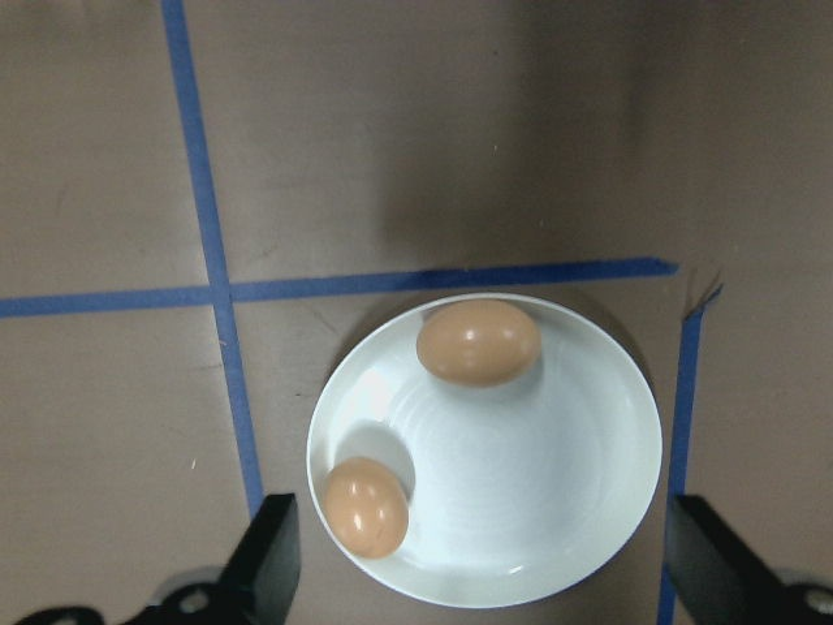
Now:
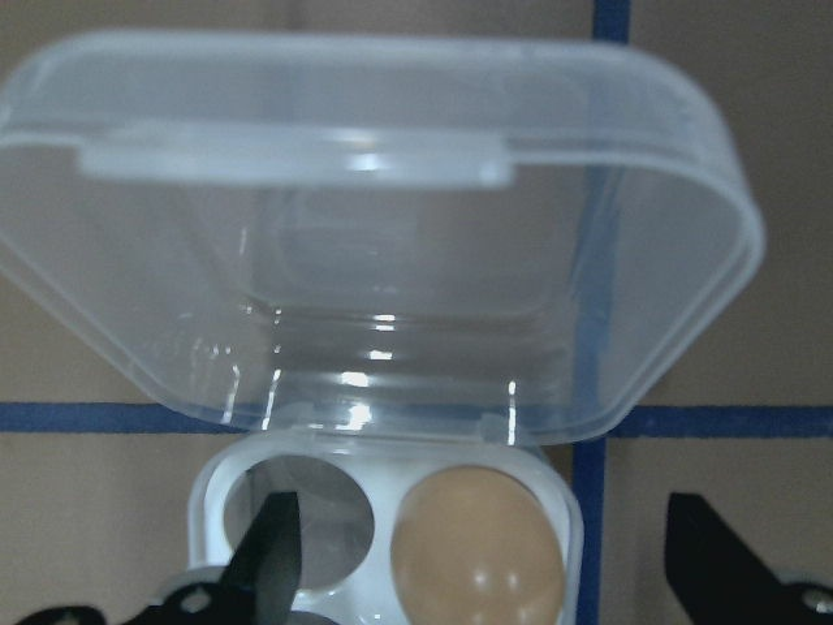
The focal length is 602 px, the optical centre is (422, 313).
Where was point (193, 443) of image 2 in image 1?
out of view
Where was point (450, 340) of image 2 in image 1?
out of view
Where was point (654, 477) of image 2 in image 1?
out of view
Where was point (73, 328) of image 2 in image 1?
out of view
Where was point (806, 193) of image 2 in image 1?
out of view
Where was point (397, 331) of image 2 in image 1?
out of view
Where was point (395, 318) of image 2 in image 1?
out of view
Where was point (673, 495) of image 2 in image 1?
on the gripper
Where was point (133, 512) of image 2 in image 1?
out of view
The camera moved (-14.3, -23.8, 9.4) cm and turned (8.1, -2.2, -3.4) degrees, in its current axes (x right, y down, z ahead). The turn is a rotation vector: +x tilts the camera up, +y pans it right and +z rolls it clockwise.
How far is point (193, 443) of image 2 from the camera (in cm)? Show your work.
Match in image 1: out of view, so can't triangulate
Depth by eye ≈ 18.6 cm
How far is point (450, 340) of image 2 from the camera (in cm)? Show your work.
Match in image 1: out of view, so can't triangulate
Depth by eye ≈ 17.4 cm
